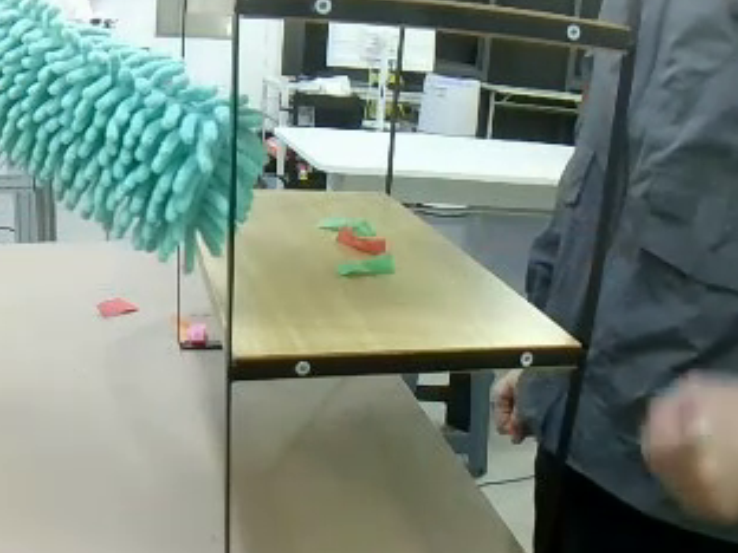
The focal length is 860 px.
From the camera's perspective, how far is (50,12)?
1.606 feet

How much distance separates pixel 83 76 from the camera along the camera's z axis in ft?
1.49

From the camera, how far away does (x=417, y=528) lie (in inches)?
22.56

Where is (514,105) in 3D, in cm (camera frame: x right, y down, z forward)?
(128.0, -152.7, 737.2)

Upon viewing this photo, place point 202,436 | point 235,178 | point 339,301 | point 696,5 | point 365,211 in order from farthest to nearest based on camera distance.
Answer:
point 365,211 → point 202,436 → point 696,5 → point 339,301 → point 235,178

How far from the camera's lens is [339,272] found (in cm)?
57.1

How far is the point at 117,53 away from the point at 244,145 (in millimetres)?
97

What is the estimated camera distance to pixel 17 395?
70.6 centimetres

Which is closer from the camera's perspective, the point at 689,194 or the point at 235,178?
the point at 235,178

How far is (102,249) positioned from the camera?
114.0cm

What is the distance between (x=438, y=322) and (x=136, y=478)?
265 millimetres

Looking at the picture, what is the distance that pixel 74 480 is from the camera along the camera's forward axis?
0.59 m

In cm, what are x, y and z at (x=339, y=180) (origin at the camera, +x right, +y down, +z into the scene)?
(-6.6, -22.0, 194.0)

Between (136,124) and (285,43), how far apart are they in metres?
6.48

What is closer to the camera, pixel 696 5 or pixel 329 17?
pixel 329 17

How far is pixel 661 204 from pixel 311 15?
333mm

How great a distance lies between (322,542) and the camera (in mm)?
546

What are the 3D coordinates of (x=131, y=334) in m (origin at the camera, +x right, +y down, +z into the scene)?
(-0.248, 0.058, 0.866)

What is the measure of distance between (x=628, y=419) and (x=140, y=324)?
0.51 meters

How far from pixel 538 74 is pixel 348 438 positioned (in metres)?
7.63

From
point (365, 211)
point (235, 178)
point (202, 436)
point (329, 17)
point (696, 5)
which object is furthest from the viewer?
point (365, 211)

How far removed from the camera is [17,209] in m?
2.42
